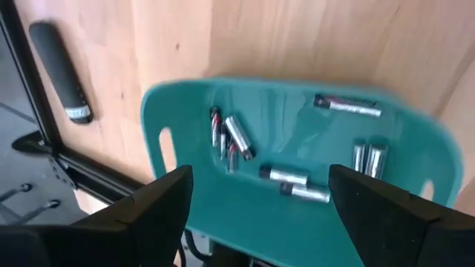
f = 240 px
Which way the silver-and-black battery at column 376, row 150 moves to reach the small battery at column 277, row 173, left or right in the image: left.
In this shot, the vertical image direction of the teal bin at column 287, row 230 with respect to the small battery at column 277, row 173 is down.
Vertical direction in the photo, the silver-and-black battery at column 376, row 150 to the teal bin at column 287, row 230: down.
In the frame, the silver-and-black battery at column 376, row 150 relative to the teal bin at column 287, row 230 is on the right.
